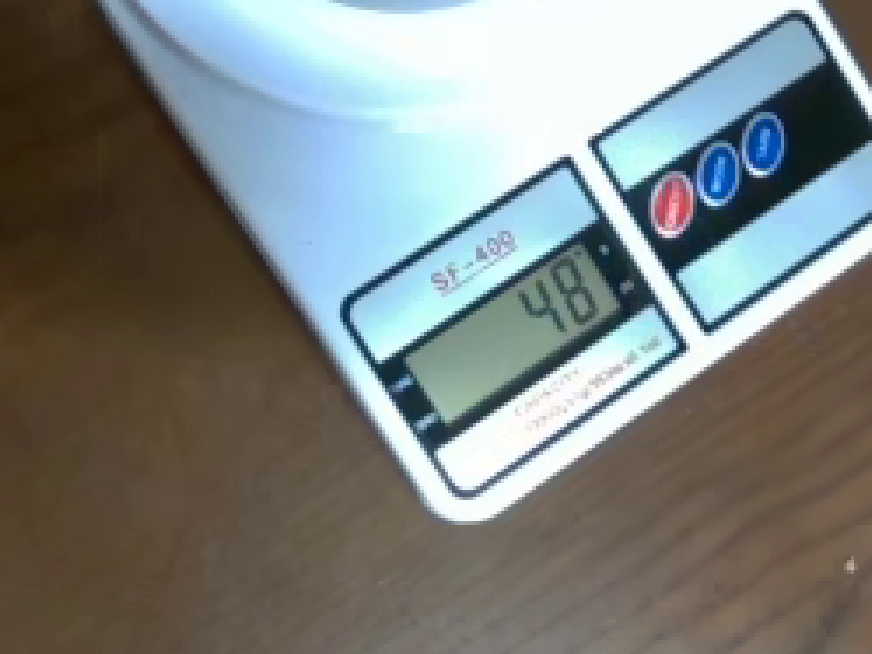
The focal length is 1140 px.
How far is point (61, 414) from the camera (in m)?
0.274
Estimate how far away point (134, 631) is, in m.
0.268
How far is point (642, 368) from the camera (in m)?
0.274
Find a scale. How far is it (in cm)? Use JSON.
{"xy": [555, 176], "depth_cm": 27.3}
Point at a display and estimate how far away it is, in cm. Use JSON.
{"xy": [555, 309], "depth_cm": 27.2}
